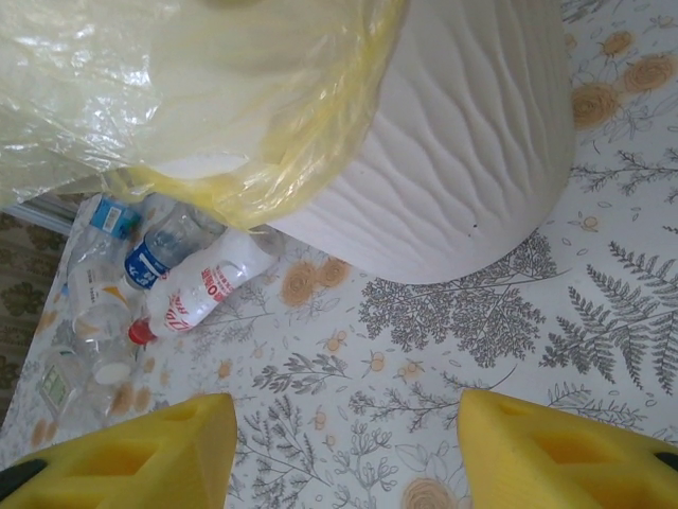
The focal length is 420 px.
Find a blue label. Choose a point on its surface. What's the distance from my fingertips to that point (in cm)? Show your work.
Where the fingertips would meet: at (347, 411), depth ≈ 9.3 cm
Blue label: at (144, 269), depth ≈ 48.7 cm
Ahead = object depth - fingertip depth = 48.7 - 9.3 = 39.4 cm
Right of the fingertips ≈ -23.5 cm
Down from the fingertips ≈ -1.7 cm
Distance = √(ahead² + right² + down²) = √(39.4² + (-23.5)² + (-1.7)²) = 45.9 cm
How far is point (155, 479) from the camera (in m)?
0.058
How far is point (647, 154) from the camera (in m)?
0.267
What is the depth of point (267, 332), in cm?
40.8
